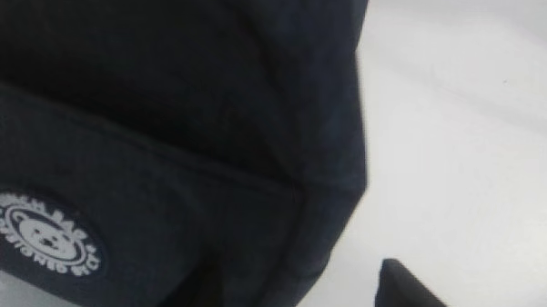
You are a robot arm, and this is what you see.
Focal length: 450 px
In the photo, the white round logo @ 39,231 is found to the left of the gripper.
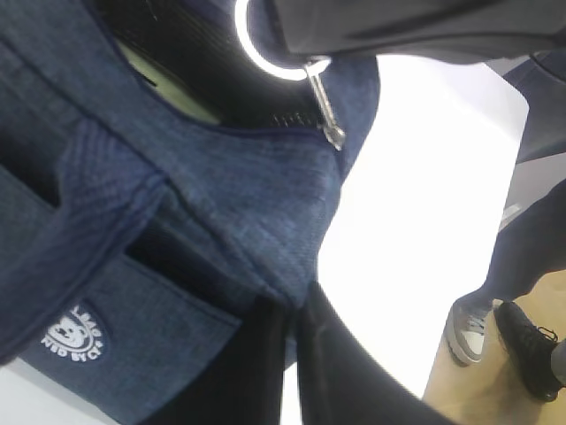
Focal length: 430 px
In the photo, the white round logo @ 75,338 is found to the left of the gripper.
